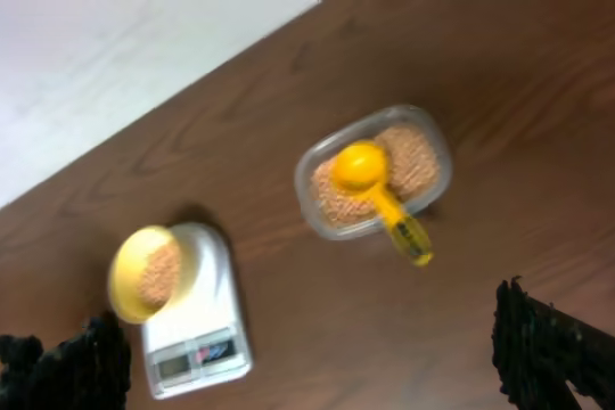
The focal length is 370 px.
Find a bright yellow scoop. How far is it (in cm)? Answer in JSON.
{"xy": [360, 172], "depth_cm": 42.5}
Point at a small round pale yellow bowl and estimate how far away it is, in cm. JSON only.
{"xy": [134, 311], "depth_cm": 47.9}
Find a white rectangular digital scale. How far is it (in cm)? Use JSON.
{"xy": [198, 358], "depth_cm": 48.4}
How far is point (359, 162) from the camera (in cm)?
42.3
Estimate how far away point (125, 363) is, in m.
0.096
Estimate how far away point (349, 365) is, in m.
0.421
